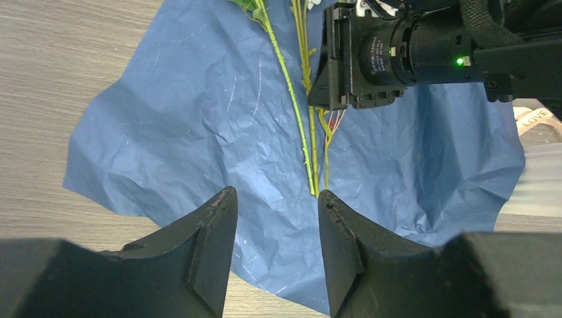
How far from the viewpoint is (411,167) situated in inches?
16.40

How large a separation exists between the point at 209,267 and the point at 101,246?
0.30 metres

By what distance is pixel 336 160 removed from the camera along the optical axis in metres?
0.39

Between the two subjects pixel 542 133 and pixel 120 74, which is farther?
pixel 542 133

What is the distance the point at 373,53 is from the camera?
0.25m

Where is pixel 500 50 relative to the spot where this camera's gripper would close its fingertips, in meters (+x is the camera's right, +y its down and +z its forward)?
(0.124, -0.079, 0.007)

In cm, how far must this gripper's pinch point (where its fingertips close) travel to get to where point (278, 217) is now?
22.3

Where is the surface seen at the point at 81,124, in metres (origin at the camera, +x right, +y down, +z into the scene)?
(-0.215, -0.039, 0.307)

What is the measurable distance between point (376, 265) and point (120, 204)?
0.32 meters

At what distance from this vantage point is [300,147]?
0.38 metres

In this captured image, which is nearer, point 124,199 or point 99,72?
point 124,199

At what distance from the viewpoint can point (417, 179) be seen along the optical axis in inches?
16.27

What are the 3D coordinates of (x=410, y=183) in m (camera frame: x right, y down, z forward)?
(0.187, 0.032, 0.412)

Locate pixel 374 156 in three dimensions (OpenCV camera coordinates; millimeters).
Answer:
(133, -7, 406)

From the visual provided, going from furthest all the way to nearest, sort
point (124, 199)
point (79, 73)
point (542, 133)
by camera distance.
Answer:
point (542, 133)
point (79, 73)
point (124, 199)

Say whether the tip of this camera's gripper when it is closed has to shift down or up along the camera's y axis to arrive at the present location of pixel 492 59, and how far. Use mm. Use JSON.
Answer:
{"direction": "up", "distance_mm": 76}

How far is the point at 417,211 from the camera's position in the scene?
0.41m

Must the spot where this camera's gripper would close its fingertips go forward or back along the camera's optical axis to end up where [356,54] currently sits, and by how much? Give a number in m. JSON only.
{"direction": "forward", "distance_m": 0.118}

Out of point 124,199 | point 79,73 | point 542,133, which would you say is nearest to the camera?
point 124,199

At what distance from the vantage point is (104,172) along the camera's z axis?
308 millimetres

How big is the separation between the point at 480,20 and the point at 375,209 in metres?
0.28

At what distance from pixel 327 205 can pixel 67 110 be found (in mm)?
353

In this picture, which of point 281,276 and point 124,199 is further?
point 281,276

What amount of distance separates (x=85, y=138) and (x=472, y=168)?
1.428 feet

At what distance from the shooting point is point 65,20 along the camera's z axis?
341 mm

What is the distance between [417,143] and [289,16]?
26.0 centimetres

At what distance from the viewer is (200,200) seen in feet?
1.08
